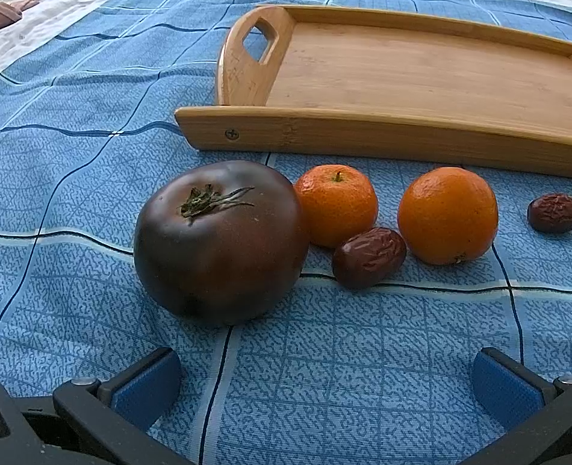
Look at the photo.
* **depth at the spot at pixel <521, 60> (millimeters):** 362
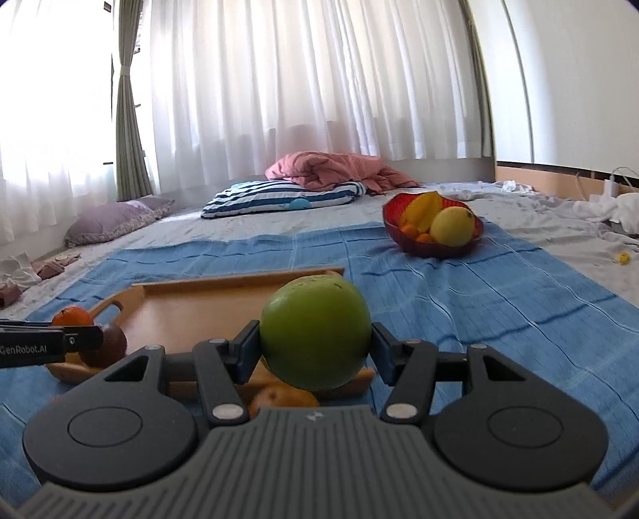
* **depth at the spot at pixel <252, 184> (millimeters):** 1381
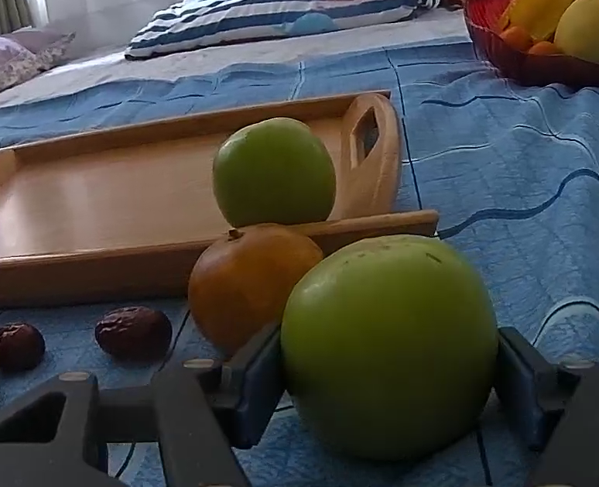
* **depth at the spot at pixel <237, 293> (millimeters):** 189
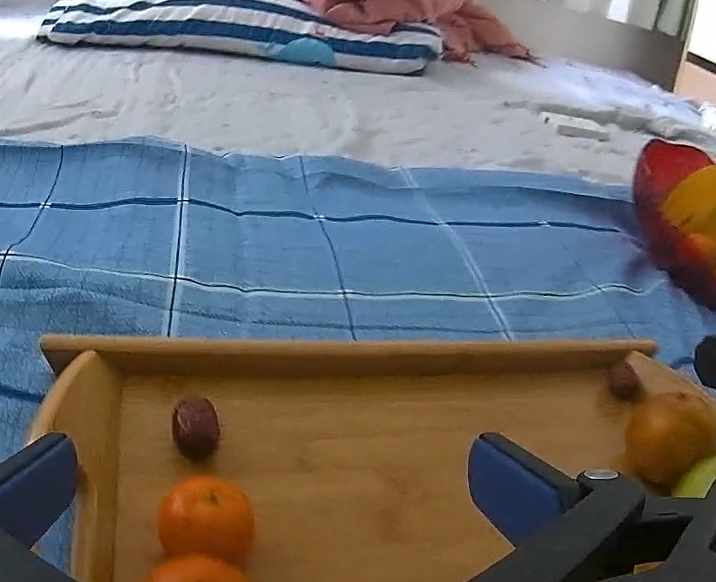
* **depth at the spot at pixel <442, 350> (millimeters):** 345
